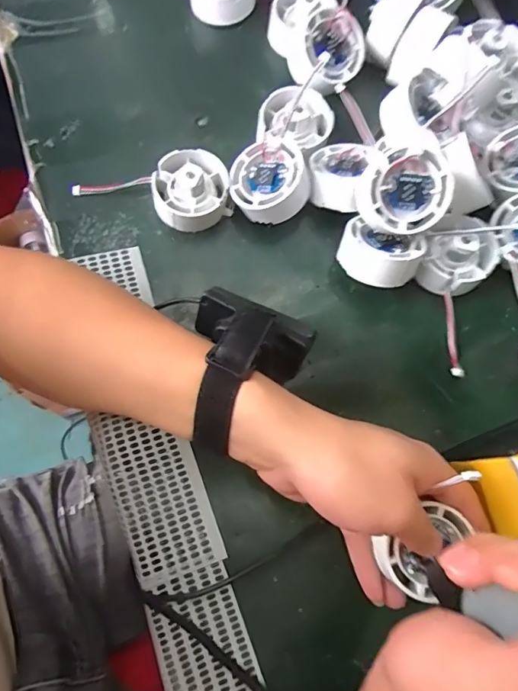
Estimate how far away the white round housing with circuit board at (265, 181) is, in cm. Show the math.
Opposite edges: (273, 138), (273, 225)
Physical size: about 6.3 cm
Apparent size = 225 - 138 = 87 px
Focal length: about 470 px
Depth = focal length * physical size / apparent size = 470 * 6.3 / 87 = 34.0 cm
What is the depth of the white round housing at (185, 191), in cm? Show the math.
Opposite edges: (190, 148), (190, 233)
Physical size: about 6.2 cm
Apparent size = 233 - 148 = 85 px
Depth = focal length * physical size / apparent size = 470 * 6.2 / 85 = 34.3 cm
